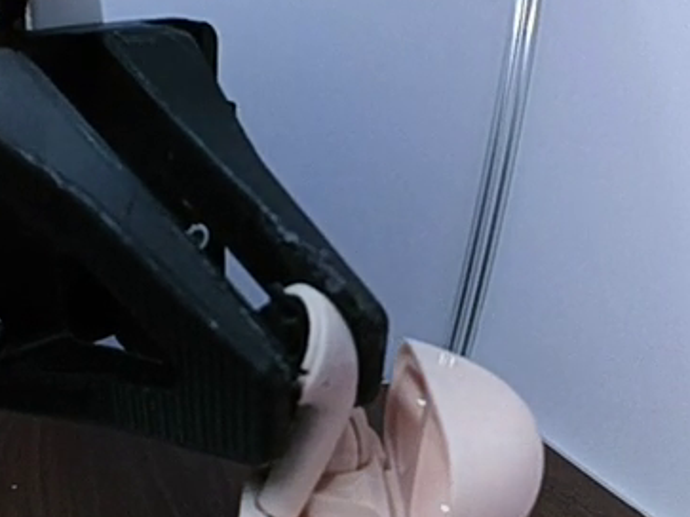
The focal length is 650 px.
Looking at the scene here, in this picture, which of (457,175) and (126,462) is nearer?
(126,462)

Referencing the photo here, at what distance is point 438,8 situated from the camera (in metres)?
0.81

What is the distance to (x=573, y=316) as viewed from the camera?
77.7 cm

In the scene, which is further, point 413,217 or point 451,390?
point 413,217

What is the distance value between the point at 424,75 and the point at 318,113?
0.531 feet

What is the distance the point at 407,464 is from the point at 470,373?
1.5cm

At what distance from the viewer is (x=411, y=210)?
87.7 cm

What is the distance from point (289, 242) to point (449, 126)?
81.9 centimetres

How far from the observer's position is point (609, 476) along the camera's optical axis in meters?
0.69

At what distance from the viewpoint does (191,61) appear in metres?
0.11

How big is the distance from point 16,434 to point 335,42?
1.874 feet

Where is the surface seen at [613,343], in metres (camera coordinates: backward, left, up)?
(-0.714, -0.316, -0.102)

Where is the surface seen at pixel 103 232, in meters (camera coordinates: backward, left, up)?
(-0.074, 0.029, 0.003)

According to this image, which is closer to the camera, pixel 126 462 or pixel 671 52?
pixel 126 462

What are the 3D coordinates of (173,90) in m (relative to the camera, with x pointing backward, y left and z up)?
(-0.100, 0.028, 0.027)

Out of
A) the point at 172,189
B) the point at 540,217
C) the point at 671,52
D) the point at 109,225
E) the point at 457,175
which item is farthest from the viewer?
the point at 457,175

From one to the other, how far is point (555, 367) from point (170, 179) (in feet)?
2.52

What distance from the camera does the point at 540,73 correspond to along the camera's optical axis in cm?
85.3

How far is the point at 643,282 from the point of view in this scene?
682 mm

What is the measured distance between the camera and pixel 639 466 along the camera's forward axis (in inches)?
25.76

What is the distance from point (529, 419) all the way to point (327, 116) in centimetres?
73.3

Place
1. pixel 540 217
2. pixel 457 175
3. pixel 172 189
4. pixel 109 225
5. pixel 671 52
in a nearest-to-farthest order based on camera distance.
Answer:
1. pixel 109 225
2. pixel 172 189
3. pixel 671 52
4. pixel 540 217
5. pixel 457 175

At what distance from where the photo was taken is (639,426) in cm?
66.2
